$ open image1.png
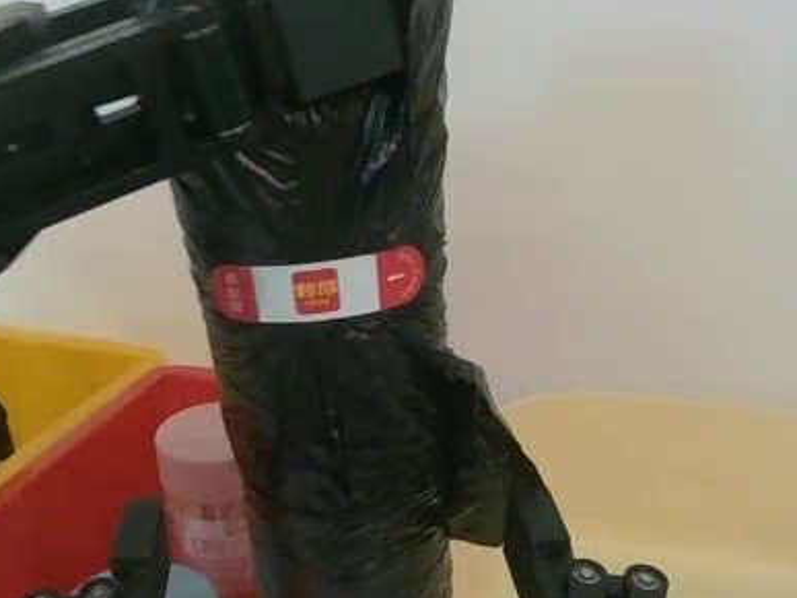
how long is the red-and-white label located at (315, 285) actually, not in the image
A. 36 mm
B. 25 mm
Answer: A
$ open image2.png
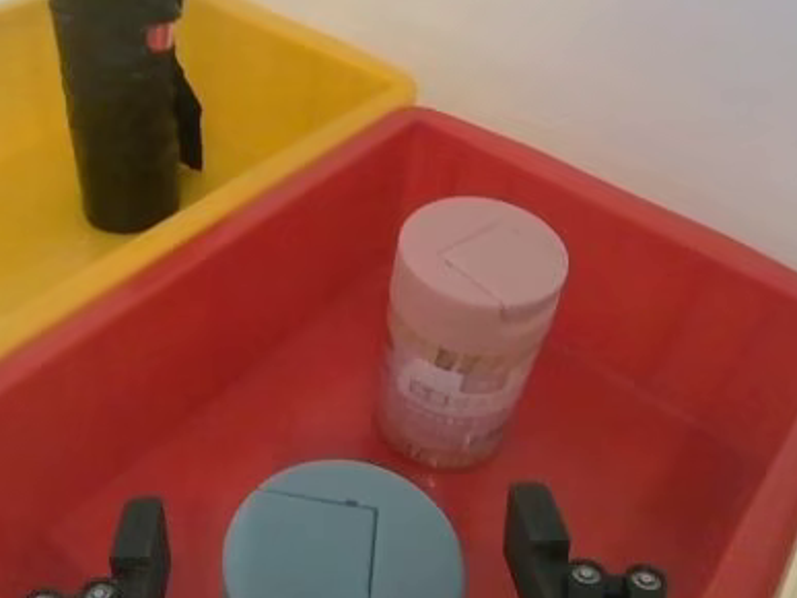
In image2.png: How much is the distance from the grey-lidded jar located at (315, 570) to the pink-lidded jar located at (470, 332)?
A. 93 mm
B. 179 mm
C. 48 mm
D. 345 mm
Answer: A
